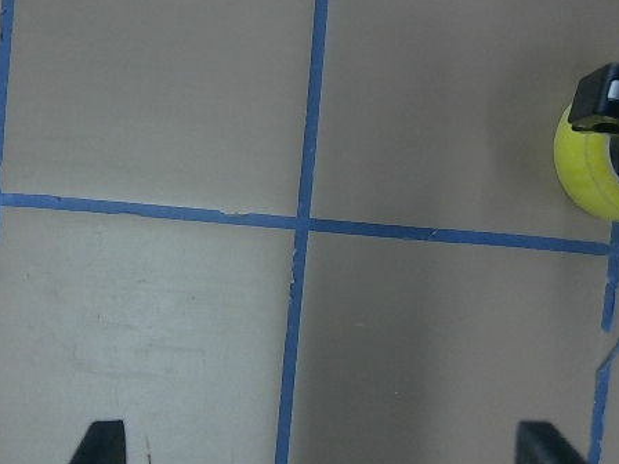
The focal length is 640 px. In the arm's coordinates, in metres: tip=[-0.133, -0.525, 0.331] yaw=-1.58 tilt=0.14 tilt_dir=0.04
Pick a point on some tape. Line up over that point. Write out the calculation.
Tape: pixel (586, 173)
Spot straight below the gripper: (289, 290)
Gap right in the image ≈ 0.208 m
Gap up in the image ≈ 0.084 m
Image right, in the arm's axes = (cos(yaw), sin(yaw)) = (cos(-1.58), sin(-1.58)) = (-0.009, -1.000)
Image up, in the arm's axes = (-sin(yaw), cos(yaw)) = (1.000, -0.009)
Move = gap right × image right + gap up × image up = 0.208 × (-0.009, -1.000) + 0.084 × (1.000, -0.009) = (0.082, -0.209) m
New position = tip + move = (-0.133, -0.525) + (0.082, -0.209) = (-0.051, -0.734) m
Distance to move = √(0.082² + (-0.209)²) = 0.225 m
Lined up already (within 0.02 m)? 0.225 ≥ 0.02, so no
